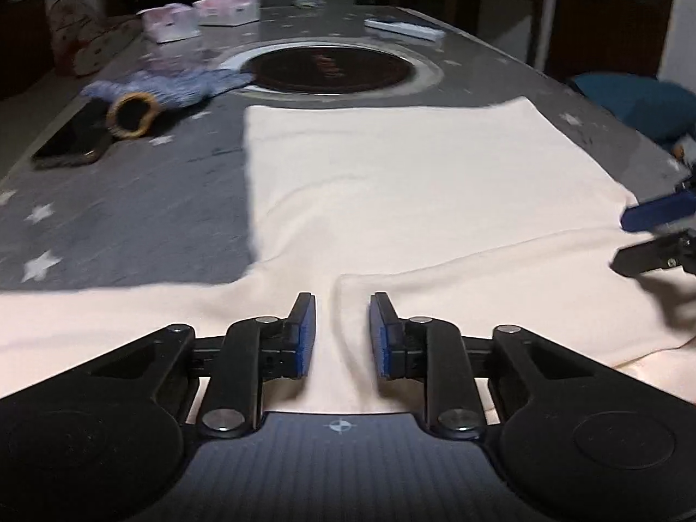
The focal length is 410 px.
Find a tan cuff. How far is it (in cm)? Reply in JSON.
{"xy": [115, 118], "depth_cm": 31.5}
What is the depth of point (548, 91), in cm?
48.7
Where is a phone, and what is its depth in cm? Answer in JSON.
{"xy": [73, 144], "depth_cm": 30.4}
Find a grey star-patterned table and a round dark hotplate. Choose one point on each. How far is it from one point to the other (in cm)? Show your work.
Grey star-patterned table: at (122, 214), depth ≈ 23.8 cm
Round dark hotplate: at (329, 76), depth ≈ 48.9 cm
Offset across the image ≈ 21.1 cm
Depth offset = 48.9 - 23.8 = 25.1 cm
Straight-line distance = √(offset across the image² + depth offset²) = √(21.1² + 25.1²) = 32.8 cm
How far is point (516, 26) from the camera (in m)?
2.47
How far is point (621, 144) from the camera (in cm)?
36.4
